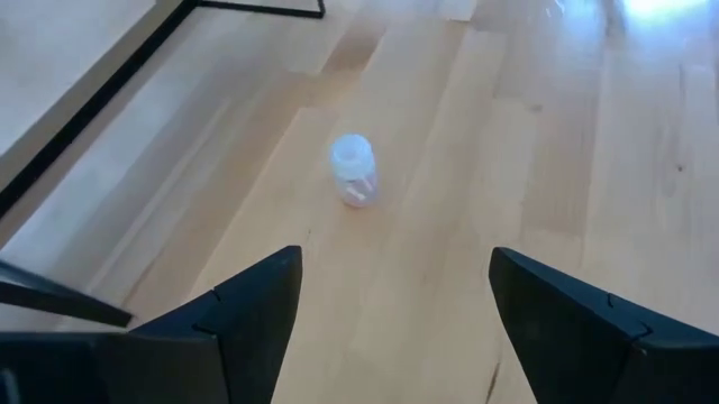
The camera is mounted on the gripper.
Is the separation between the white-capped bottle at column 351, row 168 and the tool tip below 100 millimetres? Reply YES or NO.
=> NO
